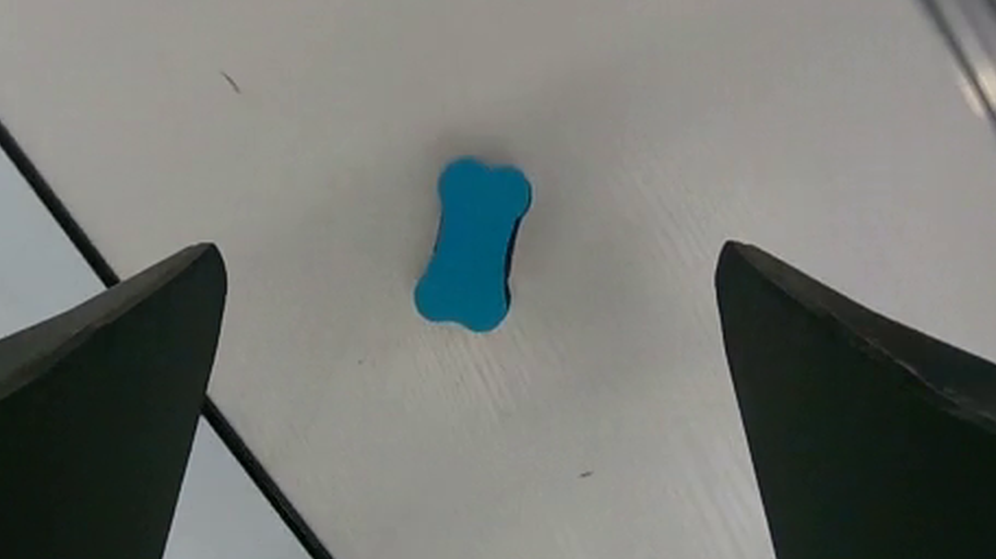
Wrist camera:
**Question:** What is the remaining forward travel for the fingers to reach the metal rail @ column 953, row 3? I need it in cm.
**Answer:** 21

**Question:** How distant is the eraser @ column 475, row 243 from the gripper fingertips? I need it in cm.
**Answer:** 22

**Question:** What lateral correction lines the TCP up with the metal rail @ column 953, row 3? I need it in cm.
**Answer:** right: 21

